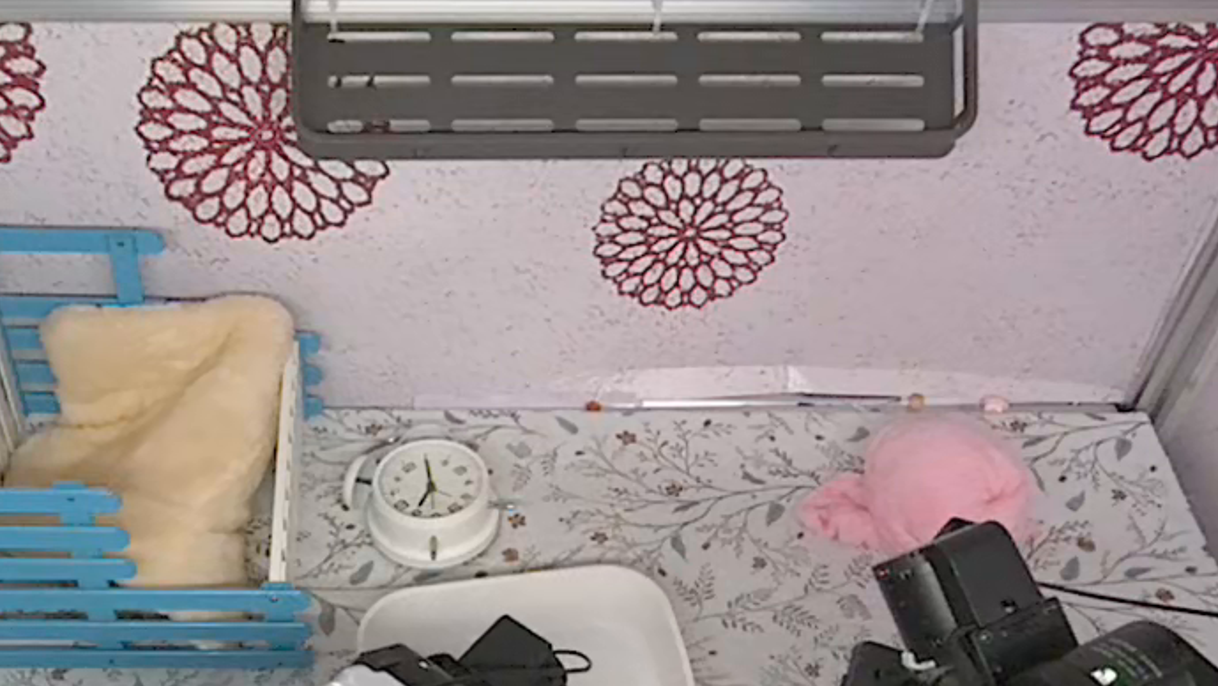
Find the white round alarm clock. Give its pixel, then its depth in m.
(426, 501), 1.116 m
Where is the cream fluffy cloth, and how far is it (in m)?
(214, 372), 1.119 m
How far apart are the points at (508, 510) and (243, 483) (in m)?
0.240
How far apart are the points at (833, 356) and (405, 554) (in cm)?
47.1
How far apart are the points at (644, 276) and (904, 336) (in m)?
0.265
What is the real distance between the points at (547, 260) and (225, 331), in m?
0.291
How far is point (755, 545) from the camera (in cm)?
114.4
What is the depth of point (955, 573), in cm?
60.6
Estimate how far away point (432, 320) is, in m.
1.217
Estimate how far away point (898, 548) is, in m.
0.631
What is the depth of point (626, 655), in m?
1.053
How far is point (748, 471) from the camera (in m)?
1.202
